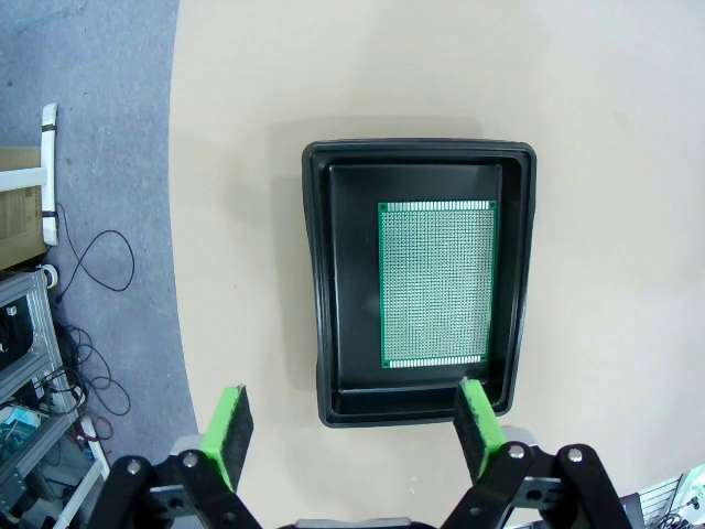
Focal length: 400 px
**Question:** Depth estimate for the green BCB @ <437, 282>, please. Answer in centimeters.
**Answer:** 26.4

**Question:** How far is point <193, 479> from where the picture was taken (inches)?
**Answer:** 3.6

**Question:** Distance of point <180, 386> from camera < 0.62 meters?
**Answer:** no

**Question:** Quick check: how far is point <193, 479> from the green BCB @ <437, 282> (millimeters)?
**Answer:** 205

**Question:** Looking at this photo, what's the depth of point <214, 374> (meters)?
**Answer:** 0.283

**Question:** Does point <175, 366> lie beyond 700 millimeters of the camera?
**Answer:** yes

